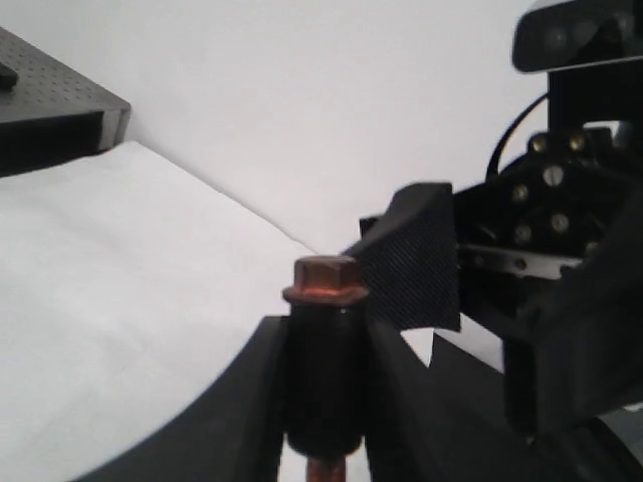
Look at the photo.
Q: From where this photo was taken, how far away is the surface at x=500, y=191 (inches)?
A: The distance between the lens and the surface at x=500, y=191 is 7.7 inches.
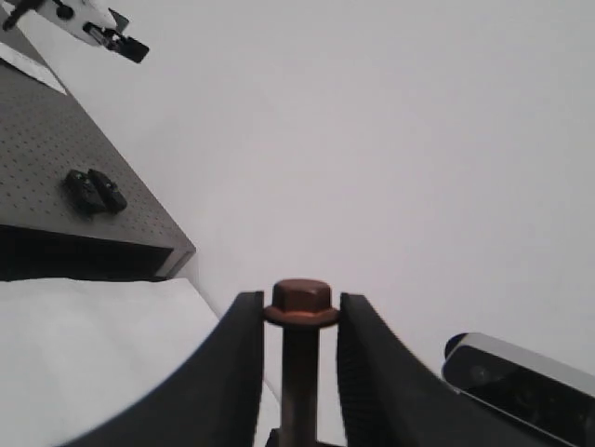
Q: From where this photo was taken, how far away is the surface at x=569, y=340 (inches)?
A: The distance between the lens and the surface at x=569, y=340 is 24.4 inches.
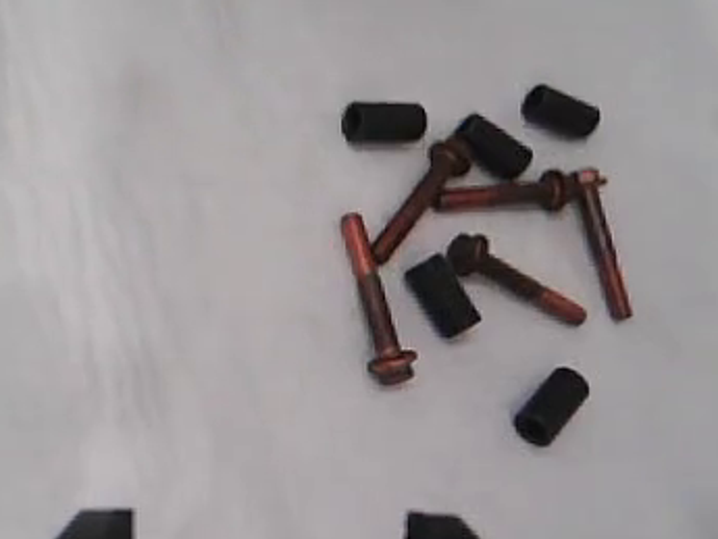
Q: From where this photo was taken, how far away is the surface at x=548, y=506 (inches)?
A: The distance between the lens and the surface at x=548, y=506 is 16.8 inches.
